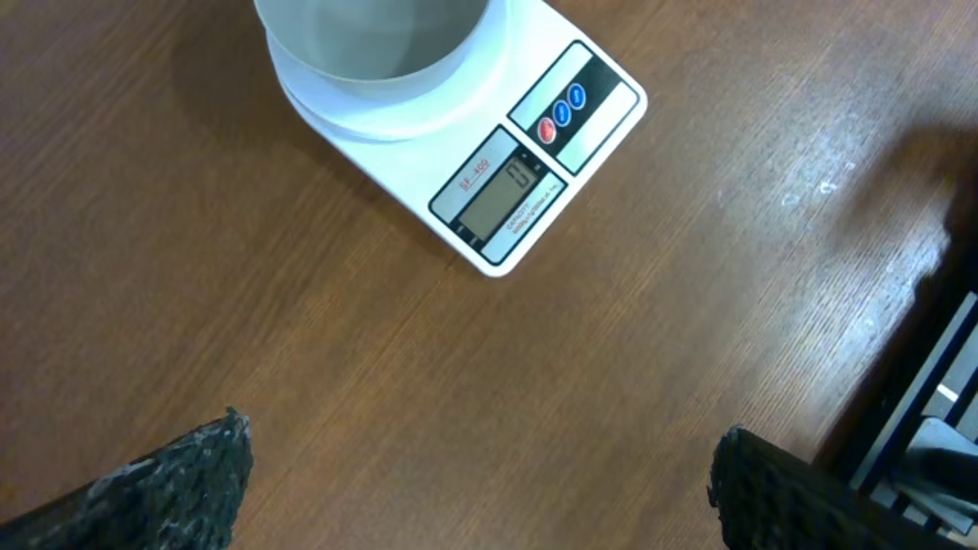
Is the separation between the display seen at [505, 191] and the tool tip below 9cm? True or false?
False

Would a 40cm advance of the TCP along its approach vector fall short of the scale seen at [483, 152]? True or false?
False

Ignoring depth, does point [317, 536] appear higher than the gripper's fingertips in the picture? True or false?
False

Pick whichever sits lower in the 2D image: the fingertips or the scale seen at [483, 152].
The fingertips

